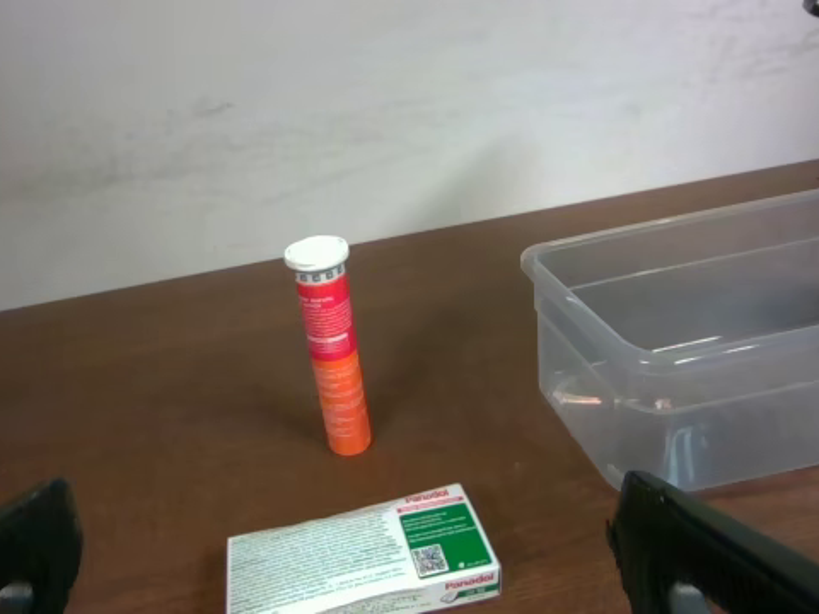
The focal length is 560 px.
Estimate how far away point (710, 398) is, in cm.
24.6
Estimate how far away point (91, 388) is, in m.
0.46
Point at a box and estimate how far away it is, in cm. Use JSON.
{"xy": [719, 372], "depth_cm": 23.4}
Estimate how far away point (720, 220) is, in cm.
34.8
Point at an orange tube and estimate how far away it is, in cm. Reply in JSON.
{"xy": [318, 254], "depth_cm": 28.4}
